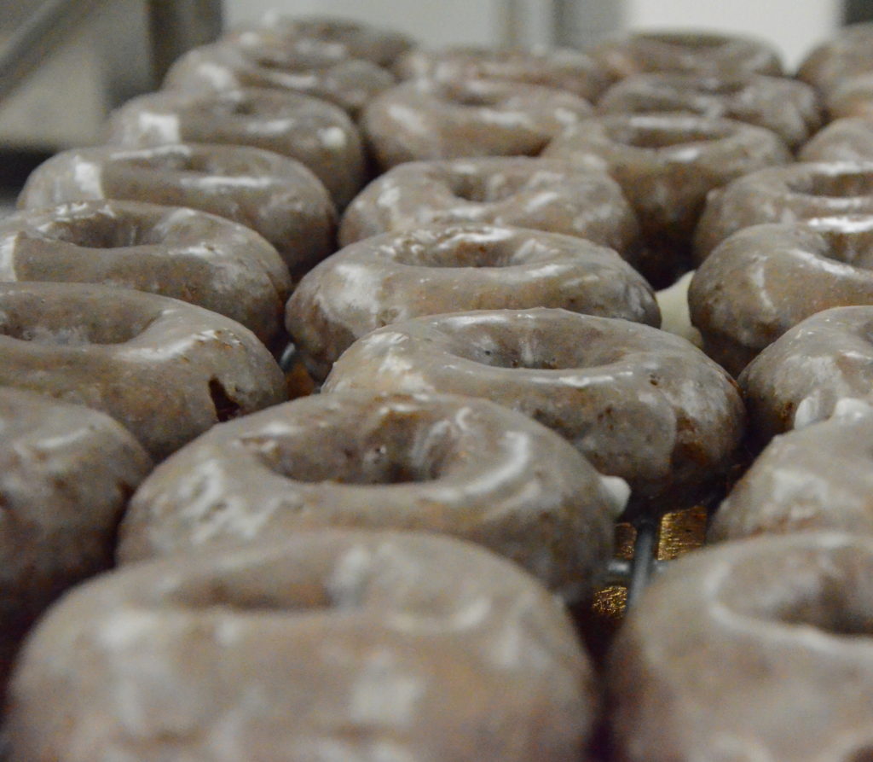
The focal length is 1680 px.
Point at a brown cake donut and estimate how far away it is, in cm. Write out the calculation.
Position in the image: (387, 481)
Endpoints: (153, 474), (624, 492)
Apparent size = √((624 − 153)² + (492 − 474)²) = 471 px
Physical size ≈ 8.0 cm
Depth = focal length × physical size / apparent size = 1680 × 8.0 / 471 = 28.5 cm
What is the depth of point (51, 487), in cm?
28.3
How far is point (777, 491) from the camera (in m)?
0.293
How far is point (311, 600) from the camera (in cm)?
24.6
